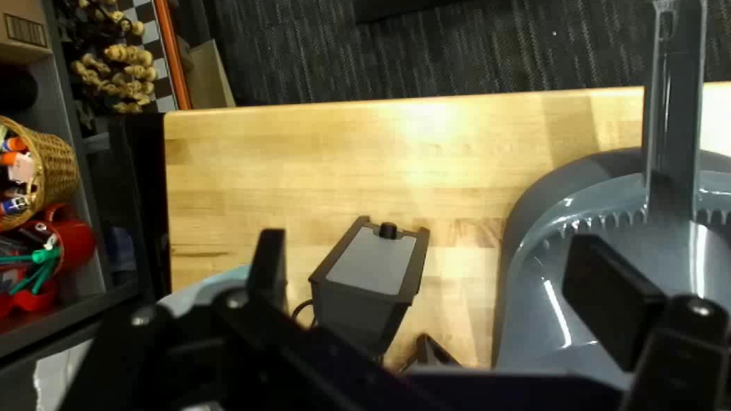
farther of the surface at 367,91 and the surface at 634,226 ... the surface at 367,91
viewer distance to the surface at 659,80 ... 0.33 m
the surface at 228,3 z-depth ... 1.45 m
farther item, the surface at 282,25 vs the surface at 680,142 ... the surface at 282,25
